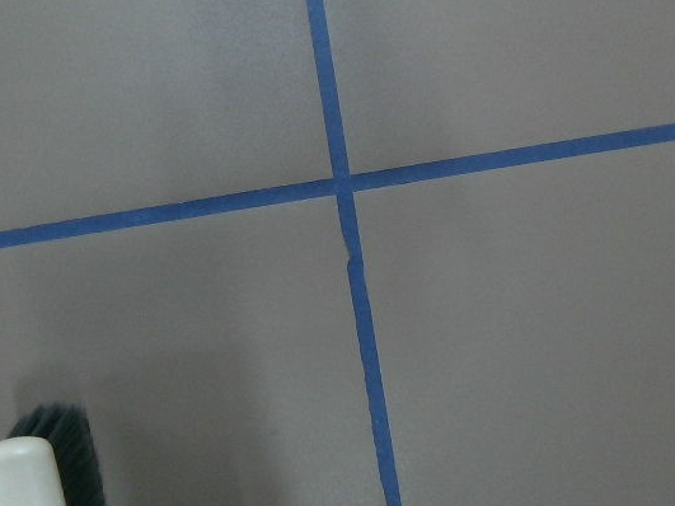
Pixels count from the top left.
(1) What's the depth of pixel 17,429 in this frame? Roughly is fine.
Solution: 34 centimetres
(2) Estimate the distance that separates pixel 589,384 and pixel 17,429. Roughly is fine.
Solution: 34 centimetres
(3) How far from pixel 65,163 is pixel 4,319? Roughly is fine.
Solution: 10 centimetres
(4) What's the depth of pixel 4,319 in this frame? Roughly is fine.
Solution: 34 centimetres
